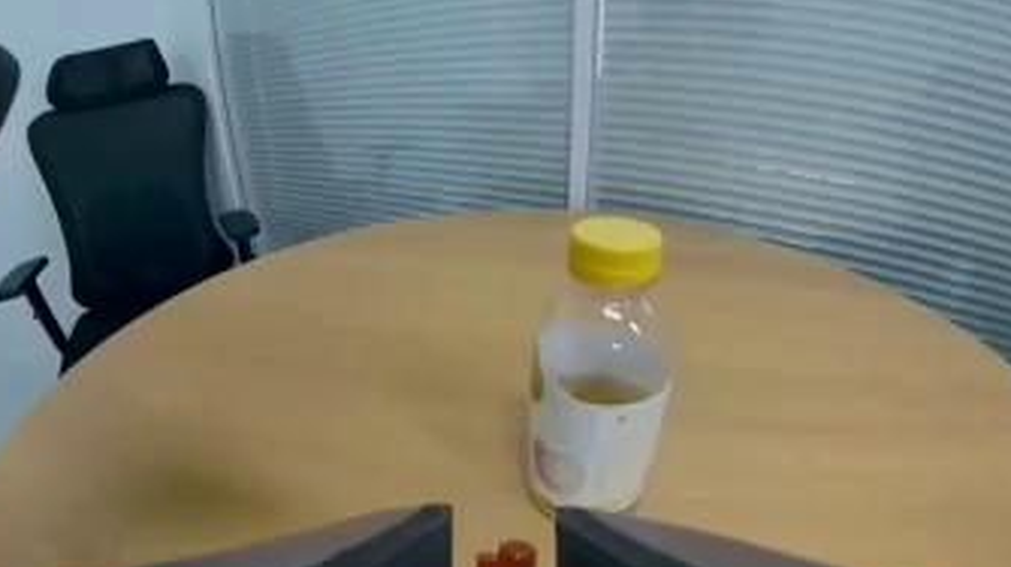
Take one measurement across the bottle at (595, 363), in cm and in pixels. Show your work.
True size ≈ 6.4 cm
Edges: (532, 360), (668, 368)
Size in pixels = √((668 − 532)² + (368 − 360)²) = 136 px
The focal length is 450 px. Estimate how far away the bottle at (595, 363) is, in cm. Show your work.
Distance from the camera = focal length × true size ÷ size in pixels = 450 × 6.4 ÷ 136 = 21.2 cm
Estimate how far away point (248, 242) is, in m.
1.086
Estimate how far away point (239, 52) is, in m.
1.139
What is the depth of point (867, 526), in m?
0.228
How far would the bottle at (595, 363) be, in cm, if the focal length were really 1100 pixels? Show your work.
Distance from the camera = focal length × true size ÷ size in pixels = 1100 × 6.4 ÷ 136 = 51.8 cm
